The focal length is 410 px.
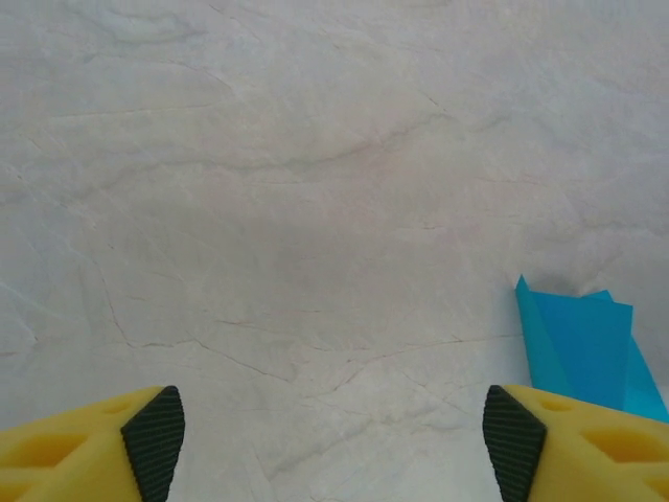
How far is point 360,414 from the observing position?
240mm

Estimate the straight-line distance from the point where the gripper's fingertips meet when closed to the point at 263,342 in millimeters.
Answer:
156

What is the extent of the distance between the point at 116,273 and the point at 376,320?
0.525ft

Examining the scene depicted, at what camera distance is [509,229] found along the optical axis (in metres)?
0.306

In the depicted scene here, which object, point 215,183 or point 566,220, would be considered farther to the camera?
point 566,220

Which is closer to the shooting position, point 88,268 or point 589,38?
point 88,268

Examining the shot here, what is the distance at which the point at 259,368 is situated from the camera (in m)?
0.238

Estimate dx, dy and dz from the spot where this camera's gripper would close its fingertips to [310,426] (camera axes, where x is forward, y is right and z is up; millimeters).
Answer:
(140, -11, -63)

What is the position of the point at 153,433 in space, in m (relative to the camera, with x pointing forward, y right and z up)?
(0.079, -0.034, -0.035)

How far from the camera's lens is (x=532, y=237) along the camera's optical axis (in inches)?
12.10

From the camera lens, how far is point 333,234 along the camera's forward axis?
10.88 inches

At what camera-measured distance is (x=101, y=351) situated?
0.224 m

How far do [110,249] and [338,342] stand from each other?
5.83 inches

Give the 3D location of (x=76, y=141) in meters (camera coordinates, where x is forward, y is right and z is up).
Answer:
(0.263, -0.163, 0.072)

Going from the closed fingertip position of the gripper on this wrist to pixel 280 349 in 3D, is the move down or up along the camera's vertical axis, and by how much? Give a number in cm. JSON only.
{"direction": "down", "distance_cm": 2.3}

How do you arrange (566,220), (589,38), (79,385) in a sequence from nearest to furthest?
(79,385) → (566,220) → (589,38)

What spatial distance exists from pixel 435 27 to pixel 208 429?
14.47 inches

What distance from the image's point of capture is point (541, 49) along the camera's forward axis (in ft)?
1.258

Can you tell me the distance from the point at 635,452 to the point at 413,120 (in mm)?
291

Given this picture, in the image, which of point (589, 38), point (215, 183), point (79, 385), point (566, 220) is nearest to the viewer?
point (79, 385)

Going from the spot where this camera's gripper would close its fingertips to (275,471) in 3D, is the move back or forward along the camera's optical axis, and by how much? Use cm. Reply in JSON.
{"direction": "forward", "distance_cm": 12.8}

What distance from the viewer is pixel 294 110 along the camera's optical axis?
12.01 inches

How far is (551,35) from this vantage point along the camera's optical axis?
394 mm

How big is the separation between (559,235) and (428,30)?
210mm

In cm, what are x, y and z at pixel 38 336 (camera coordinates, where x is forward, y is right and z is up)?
(22.1, -15.8, -4.6)

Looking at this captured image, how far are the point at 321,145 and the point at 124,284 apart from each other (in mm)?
161
